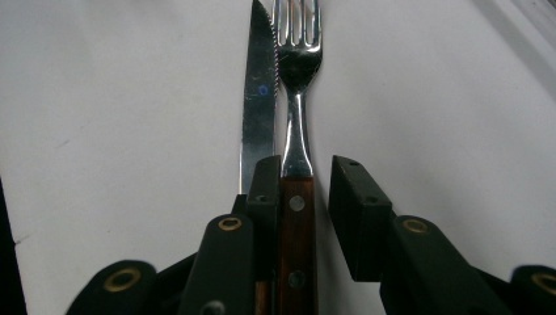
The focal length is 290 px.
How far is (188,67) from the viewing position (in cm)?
13.5

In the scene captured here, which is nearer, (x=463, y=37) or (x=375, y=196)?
(x=375, y=196)

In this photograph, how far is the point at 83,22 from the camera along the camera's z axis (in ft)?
0.48

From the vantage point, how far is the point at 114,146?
12.6 centimetres

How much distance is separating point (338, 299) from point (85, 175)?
0.12m

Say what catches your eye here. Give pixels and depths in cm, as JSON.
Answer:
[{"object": "fork", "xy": [298, 131], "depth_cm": 10.3}]

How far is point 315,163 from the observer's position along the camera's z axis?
103 mm

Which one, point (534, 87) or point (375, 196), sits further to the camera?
point (534, 87)

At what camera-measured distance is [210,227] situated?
0.06 m

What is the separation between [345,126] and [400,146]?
2.4 cm

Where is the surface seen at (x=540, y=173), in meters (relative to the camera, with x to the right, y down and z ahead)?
(0.105, 0.007, 0.113)

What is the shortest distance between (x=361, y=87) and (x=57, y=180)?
0.14 meters

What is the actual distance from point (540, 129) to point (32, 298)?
0.22 meters

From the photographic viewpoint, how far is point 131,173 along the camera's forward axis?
12.2cm

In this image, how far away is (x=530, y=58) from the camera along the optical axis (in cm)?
12.6

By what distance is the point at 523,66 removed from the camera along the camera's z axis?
0.412 feet

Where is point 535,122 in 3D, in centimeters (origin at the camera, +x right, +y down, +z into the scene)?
(10.8, -1.4, 11.9)

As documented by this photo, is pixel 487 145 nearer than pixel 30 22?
Yes
